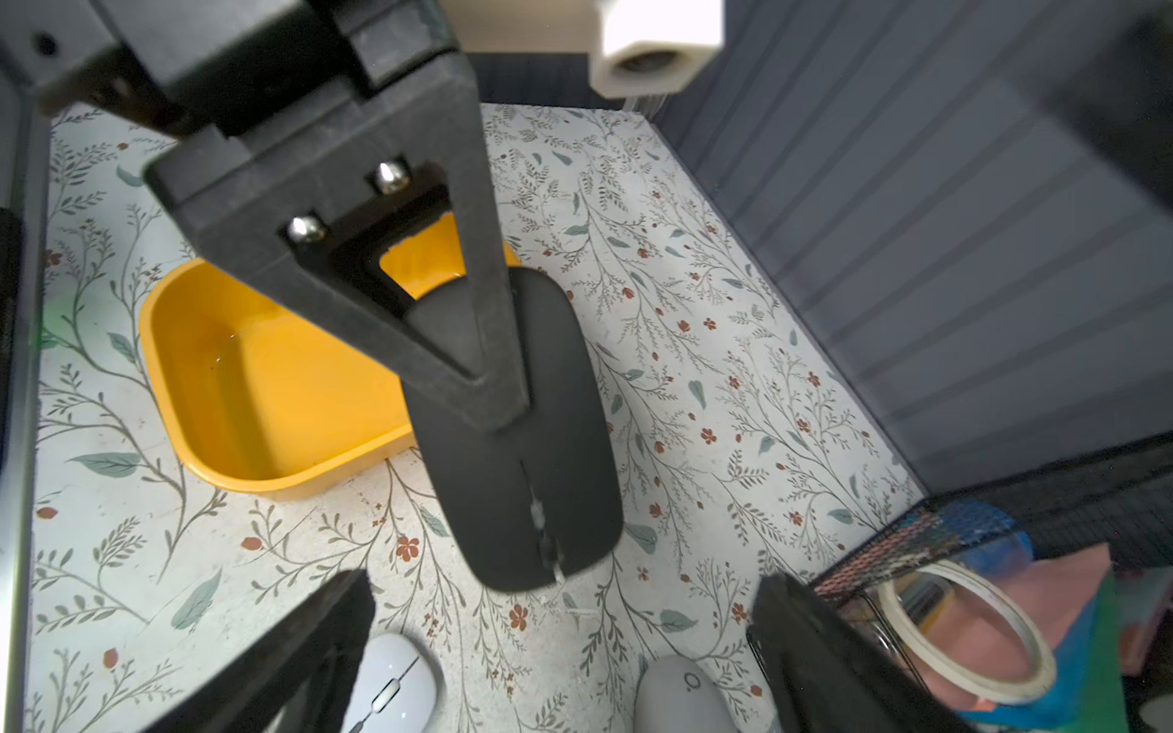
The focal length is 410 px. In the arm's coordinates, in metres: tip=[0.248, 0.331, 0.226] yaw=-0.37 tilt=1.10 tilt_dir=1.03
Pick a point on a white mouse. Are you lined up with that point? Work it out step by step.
White mouse: at (393, 696)
Where the gripper would land if lowered straight down: (462, 638)
Offset right in the picture ~ -0.035 m
Offset up in the picture ~ -0.026 m
Picture right, in the arm's axes = (cos(yaw), sin(yaw)) = (cos(-0.37), sin(-0.37)) = (0.932, -0.362)
Picture up, in the arm's axes = (-sin(yaw), cos(yaw)) = (0.362, 0.932)
Move = offset right * picture right + offset up * picture up = -0.035 * (0.932, -0.362) + (-0.026) * (0.362, 0.932) = (-0.042, -0.012) m
Goal = tip + move = (0.248, 0.331) + (-0.042, -0.012) = (0.206, 0.319) m
Length of the move = sqrt((-0.042)**2 + (-0.012)**2) = 0.044 m
Lined up (within 0.02 m)? 0.044 >= 0.02, so no
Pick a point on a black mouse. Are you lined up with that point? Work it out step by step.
Black mouse: at (523, 482)
Where the gripper would land if lowered straight down: (462, 638)
Offset right in the picture ~ -0.008 m, after correcting for the viewing angle (in raw pixels, the point is right of the landing spot)
Offset up in the picture ~ 0.031 m
Picture right, in the arm's axes = (cos(yaw), sin(yaw)) = (cos(-0.37), sin(-0.37)) = (0.932, -0.362)
Picture up, in the arm's axes = (-sin(yaw), cos(yaw)) = (0.362, 0.932)
Move = offset right * picture right + offset up * picture up = -0.008 * (0.932, -0.362) + 0.031 * (0.362, 0.932) = (0.004, 0.032) m
Goal = tip + move = (0.248, 0.331) + (0.004, 0.032) = (0.252, 0.363) m
Length of the move = sqrt(0.004**2 + 0.032**2) = 0.032 m
Lined up (within 0.02 m)? 0.032 >= 0.02, so no
